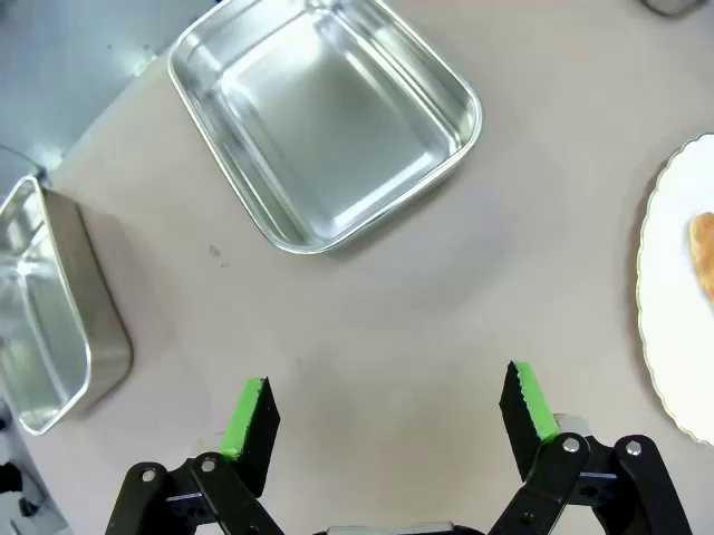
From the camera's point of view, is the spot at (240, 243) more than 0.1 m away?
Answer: yep
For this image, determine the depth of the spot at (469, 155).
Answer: 0.238 m
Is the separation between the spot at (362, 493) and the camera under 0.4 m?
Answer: yep
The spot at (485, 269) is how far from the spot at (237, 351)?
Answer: 0.165 m
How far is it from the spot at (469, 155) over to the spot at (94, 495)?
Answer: 0.412 m
